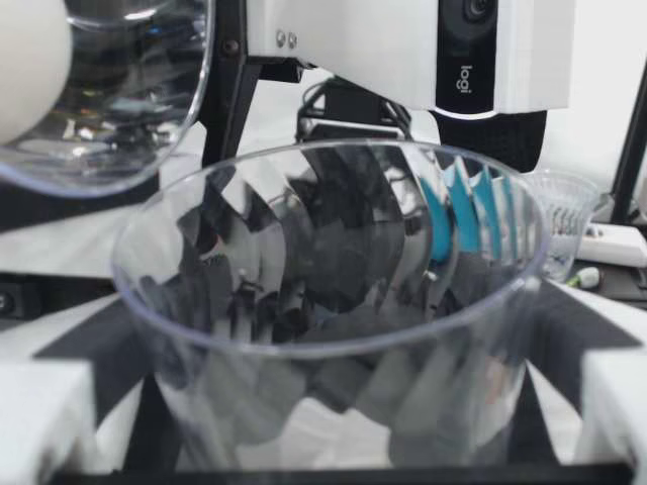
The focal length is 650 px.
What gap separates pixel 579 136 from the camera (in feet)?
2.49

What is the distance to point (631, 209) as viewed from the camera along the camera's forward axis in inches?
28.79

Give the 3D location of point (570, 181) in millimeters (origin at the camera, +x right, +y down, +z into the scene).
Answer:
(236, -60, 671)

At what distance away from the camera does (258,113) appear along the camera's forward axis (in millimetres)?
846

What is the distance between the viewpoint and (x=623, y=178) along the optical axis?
28.10 inches

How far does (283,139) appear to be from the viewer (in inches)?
33.49

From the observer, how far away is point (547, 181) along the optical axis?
67.1 centimetres

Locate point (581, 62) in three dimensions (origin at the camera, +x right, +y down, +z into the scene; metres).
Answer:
(0.264, -0.197, 0.715)

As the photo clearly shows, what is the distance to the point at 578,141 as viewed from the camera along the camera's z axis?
2.500ft

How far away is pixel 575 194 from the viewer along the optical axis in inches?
26.07

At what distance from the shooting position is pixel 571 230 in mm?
642
